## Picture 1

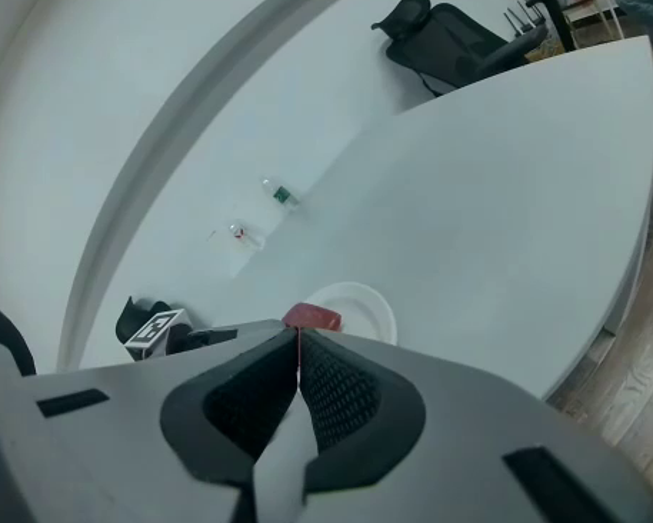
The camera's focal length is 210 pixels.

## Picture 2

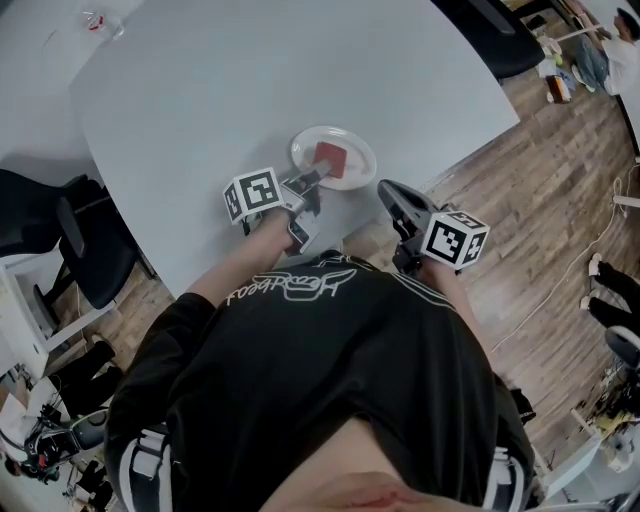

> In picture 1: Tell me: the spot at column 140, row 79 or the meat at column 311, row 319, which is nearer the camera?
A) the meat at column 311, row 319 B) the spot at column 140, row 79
A
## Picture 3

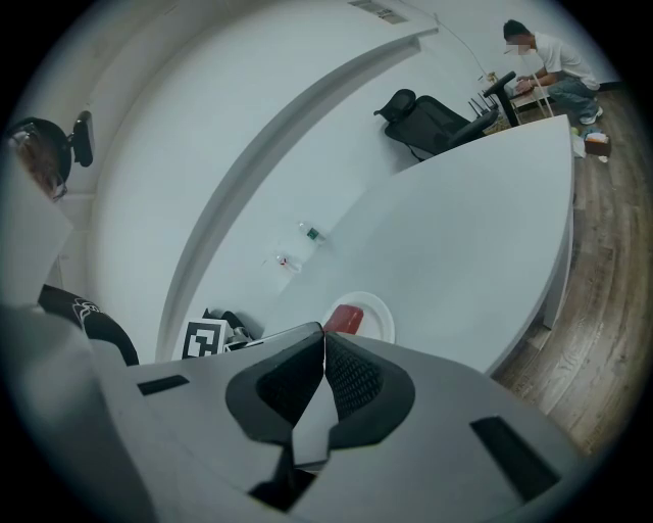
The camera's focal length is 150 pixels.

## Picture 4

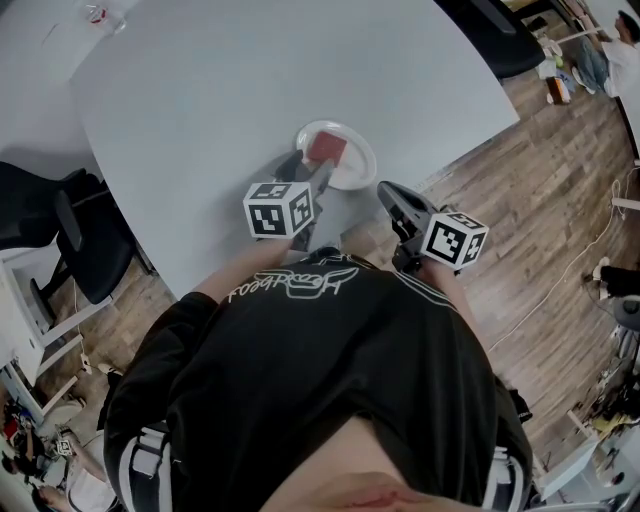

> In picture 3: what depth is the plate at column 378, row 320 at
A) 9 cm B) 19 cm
B
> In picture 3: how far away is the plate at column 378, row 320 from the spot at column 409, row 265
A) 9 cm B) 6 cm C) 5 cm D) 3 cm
A
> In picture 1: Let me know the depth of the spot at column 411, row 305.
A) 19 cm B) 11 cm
A
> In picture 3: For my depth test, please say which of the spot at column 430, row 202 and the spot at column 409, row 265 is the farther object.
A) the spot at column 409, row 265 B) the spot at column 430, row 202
B
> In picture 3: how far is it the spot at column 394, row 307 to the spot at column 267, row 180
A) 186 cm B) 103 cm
B
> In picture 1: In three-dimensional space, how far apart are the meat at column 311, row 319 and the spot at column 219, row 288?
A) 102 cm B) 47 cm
A
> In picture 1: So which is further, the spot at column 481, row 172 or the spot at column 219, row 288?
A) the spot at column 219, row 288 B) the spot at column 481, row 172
A
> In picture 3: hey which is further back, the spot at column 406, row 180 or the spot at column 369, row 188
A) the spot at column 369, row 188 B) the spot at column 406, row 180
A
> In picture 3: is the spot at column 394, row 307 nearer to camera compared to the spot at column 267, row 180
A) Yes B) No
A
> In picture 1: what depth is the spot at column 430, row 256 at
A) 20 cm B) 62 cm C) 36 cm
A
